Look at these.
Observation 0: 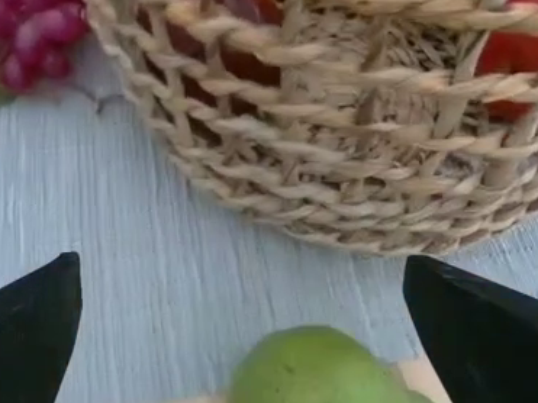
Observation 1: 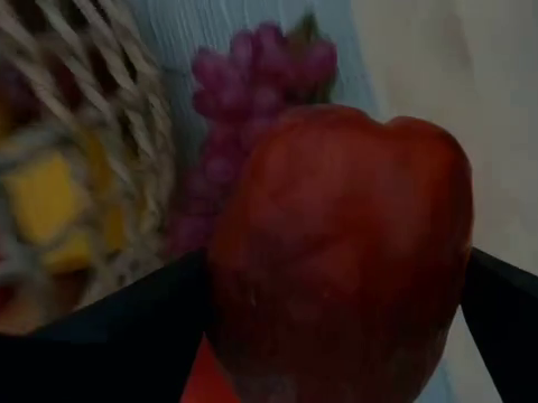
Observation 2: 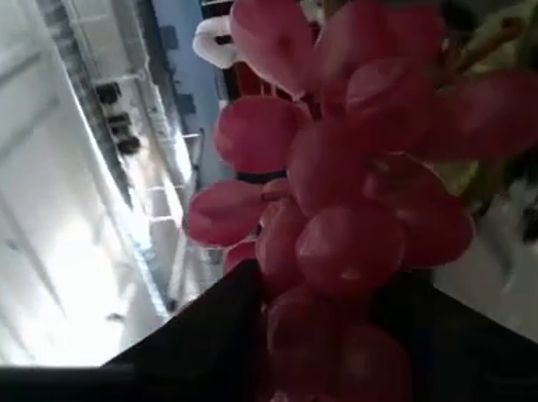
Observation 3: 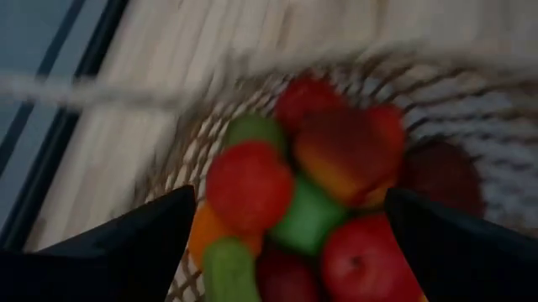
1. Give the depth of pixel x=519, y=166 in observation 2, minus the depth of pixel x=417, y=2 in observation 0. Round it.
26 centimeters
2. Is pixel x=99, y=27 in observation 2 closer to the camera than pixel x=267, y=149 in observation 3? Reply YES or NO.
NO
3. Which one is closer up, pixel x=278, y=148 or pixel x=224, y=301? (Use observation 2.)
pixel x=224, y=301
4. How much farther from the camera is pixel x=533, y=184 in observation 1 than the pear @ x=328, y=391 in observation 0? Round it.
4 centimeters
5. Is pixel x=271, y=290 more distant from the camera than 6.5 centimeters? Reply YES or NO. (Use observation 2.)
YES
